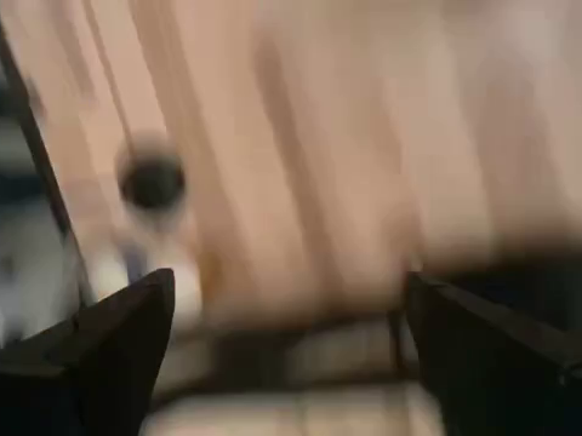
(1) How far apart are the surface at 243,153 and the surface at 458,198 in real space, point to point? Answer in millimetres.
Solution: about 162mm
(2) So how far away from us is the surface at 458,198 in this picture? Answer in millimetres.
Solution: about 279mm
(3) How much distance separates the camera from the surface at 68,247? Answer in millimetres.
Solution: about 379mm
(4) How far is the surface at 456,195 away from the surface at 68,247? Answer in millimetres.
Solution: about 357mm
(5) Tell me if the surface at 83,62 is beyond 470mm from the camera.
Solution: no
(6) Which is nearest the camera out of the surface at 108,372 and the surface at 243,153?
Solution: the surface at 108,372
